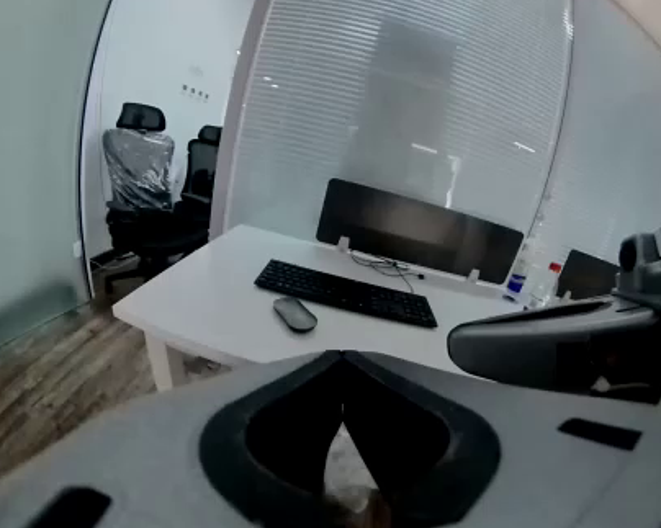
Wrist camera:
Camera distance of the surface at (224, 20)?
approx. 70.1in
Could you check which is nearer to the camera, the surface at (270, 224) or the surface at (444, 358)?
the surface at (444, 358)
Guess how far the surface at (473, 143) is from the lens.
approx. 29.8in
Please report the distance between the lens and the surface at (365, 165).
approx. 32.4in
